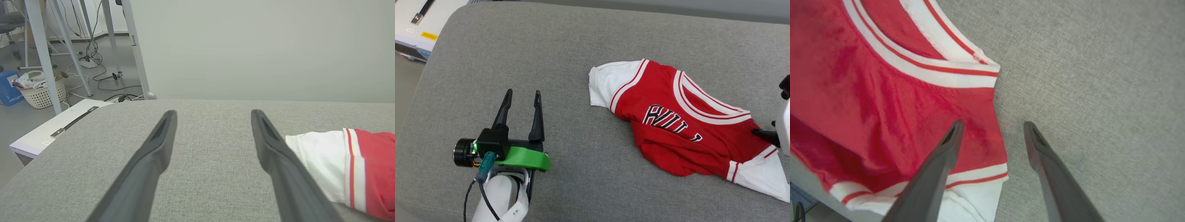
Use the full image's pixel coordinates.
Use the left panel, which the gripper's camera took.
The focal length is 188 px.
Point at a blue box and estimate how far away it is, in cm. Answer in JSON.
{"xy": [2, 88], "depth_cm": 111.3}
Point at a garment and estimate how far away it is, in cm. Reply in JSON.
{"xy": [387, 171], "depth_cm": 18.0}
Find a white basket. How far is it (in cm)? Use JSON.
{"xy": [43, 91], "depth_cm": 107.9}
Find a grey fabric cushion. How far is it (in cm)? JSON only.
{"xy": [206, 186], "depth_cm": 22.2}
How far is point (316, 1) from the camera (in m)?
0.470
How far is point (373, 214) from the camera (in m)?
0.172
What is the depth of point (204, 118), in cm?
34.5
